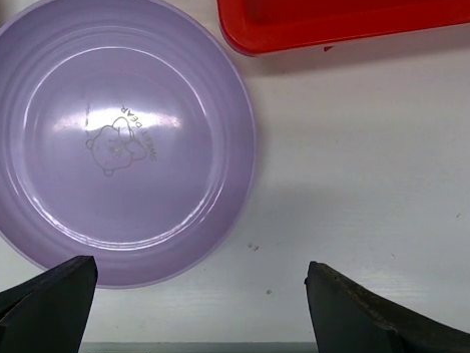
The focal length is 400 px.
If this image were split down the middle into two tiles, which tile would hold the part of the purple plate at [108, 140], right or left?
Left.
To push the purple plate at [108, 140] off the nearer of the photo's left and right edges, which side of it do I poke, left or right?
Right.
